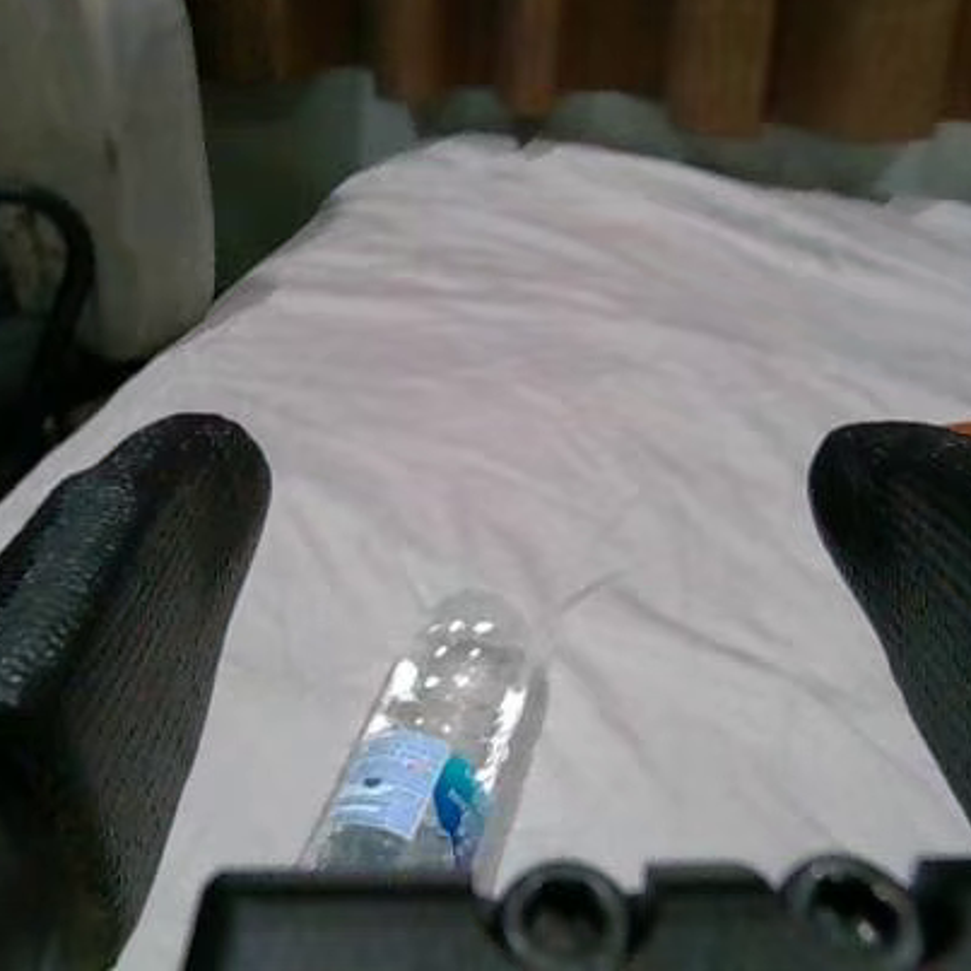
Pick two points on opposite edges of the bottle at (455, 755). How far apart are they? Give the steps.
True span ≈ 6.6 cm
Edge pixels: (372, 716), (518, 784)
Apparent span = √((518 − 372)² + (784 − 716)²) = 161 px
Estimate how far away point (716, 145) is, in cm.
96.7
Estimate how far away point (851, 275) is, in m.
0.823
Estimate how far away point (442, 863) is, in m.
0.328
